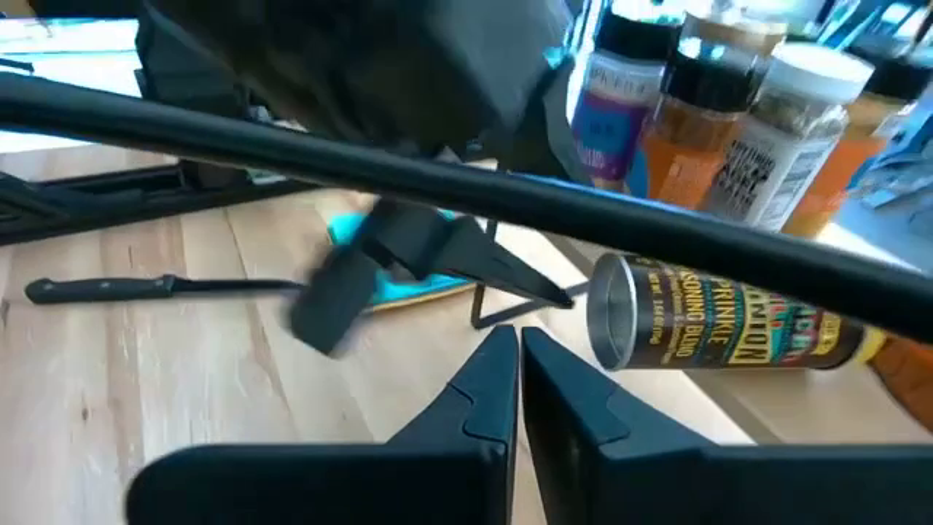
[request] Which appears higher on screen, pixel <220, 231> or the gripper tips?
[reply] pixel <220, 231>
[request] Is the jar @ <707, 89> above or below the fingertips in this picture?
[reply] above
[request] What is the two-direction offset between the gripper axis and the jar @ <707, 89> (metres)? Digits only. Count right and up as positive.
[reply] 0.097, 0.055
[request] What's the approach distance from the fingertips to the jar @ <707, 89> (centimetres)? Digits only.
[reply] 13.8
